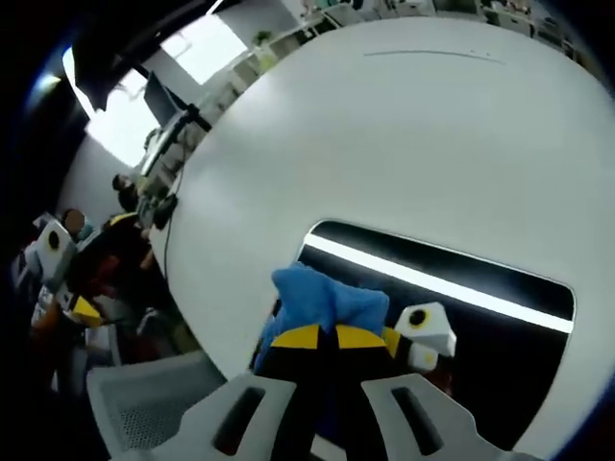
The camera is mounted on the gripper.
Q1. How far would I have to move to get from the surface at (x=423, y=168) to the surface at (x=196, y=171) in a straight line? Measure in inches. Return JSON.
A1. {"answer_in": 18.4}

Q2. Which has more distance from the camera: the surface at (x=423, y=168) or the surface at (x=255, y=267)? Return JSON.
A2. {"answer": "surface at (x=255, y=267)"}

Q3. which is nearer, the surface at (x=416, y=137) or the surface at (x=196, y=171)
Return JSON.
A3. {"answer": "surface at (x=416, y=137)"}

Q4. I'd like the distance from the camera to the surface at (x=353, y=93). Measure in inches. Return JSON.
A4. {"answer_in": 9.6}

Q5. Estimate depth: the surface at (x=329, y=82). Measure in inches. Return JSON.
A5. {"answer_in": 11.7}

